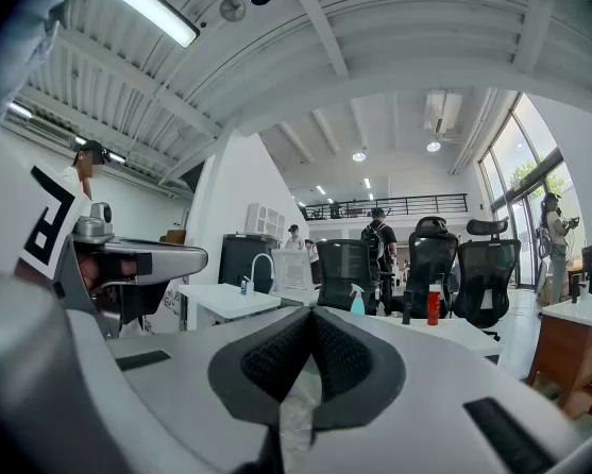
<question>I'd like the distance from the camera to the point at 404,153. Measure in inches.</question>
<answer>202.0</answer>
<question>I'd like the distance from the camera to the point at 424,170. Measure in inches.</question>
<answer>187.2</answer>
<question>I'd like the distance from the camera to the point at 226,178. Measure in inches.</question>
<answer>70.1</answer>
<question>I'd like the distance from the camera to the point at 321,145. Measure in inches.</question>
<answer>257.1</answer>
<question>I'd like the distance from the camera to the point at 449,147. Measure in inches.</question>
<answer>155.1</answer>
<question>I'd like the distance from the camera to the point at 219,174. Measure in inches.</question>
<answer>66.0</answer>
